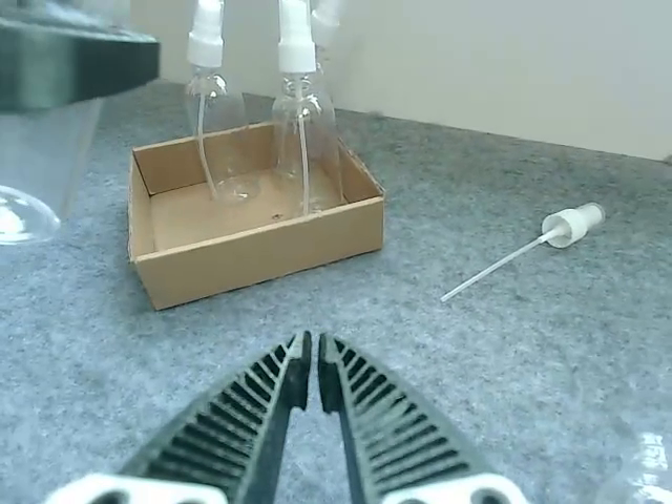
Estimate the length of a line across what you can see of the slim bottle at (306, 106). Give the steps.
Real span: about 3.8 cm
Endpoints: (274, 109), (331, 104)
Apparent span = sqrt((331 - 274)^2 + (109 - 104)^2) = 57 px
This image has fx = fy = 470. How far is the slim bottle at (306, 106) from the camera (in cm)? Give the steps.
Distance = focal length * real span / apparent span = 470 * 3.8 / 57 = 31.3 cm
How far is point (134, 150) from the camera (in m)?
0.37
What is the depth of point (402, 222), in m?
0.35
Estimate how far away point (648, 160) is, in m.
0.39
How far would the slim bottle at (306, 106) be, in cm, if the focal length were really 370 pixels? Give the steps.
Distance = focal length * real span / apparent span = 370 * 3.8 / 57 = 24.7 cm
